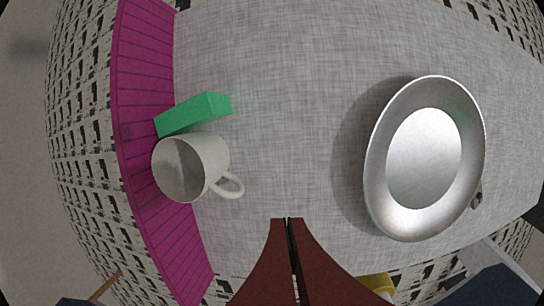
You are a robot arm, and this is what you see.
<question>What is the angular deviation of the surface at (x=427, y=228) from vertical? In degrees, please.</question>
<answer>53 degrees</answer>
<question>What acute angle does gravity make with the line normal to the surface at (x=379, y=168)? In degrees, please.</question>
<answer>27 degrees</answer>
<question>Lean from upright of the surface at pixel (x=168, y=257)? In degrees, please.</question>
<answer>0 degrees</answer>
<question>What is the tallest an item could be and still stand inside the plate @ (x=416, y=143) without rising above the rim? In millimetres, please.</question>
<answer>33 mm</answer>
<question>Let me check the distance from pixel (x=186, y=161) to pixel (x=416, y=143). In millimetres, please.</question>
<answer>381 mm</answer>
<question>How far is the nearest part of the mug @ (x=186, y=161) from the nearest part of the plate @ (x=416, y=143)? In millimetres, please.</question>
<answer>162 mm</answer>
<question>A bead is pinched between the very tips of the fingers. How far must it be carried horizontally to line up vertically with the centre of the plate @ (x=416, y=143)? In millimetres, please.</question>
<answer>232 mm</answer>
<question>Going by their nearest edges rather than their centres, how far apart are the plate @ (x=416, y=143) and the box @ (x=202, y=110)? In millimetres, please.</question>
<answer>191 mm</answer>
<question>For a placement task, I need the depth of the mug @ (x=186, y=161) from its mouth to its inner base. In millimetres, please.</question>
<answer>84 mm</answer>
